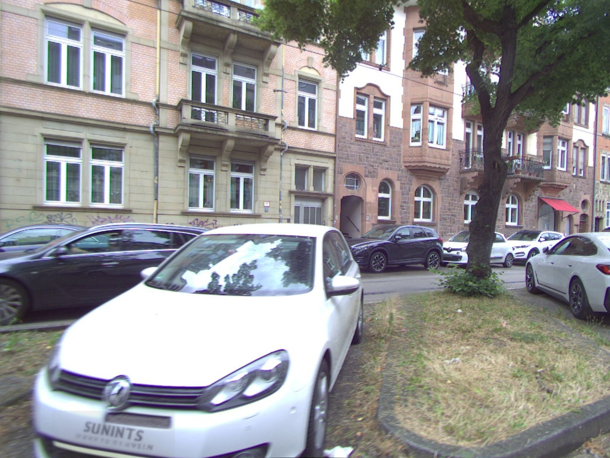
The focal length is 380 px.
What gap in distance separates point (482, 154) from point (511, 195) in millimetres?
20169

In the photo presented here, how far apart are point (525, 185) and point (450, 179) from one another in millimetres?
6945

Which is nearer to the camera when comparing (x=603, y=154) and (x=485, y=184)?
(x=485, y=184)

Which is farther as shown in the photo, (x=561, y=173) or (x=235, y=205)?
(x=561, y=173)

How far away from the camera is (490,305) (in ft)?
20.6

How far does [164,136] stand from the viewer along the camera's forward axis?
13.5m

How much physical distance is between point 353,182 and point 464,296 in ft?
38.3

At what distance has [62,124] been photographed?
1217 centimetres

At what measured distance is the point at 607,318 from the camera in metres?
6.11

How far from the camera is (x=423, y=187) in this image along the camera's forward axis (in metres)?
22.3

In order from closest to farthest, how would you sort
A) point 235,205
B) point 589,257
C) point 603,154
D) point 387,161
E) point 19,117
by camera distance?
point 589,257 → point 19,117 → point 235,205 → point 387,161 → point 603,154

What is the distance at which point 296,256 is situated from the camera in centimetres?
403

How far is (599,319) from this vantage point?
19.3ft

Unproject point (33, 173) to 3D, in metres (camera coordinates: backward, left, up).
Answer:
(-11.86, 8.48, 1.66)

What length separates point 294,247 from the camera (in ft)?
12.5

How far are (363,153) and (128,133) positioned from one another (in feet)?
33.3

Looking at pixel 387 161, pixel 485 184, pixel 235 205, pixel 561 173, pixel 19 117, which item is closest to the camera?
pixel 485 184

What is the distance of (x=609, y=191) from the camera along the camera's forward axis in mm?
30163

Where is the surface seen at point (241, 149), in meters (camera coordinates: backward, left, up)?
(-14.93, 2.49, 3.03)

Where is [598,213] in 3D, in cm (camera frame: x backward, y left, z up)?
(-2942, -2325, 119)

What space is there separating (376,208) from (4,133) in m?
16.6

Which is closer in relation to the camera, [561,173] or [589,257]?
[589,257]

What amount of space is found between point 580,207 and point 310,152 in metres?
23.7
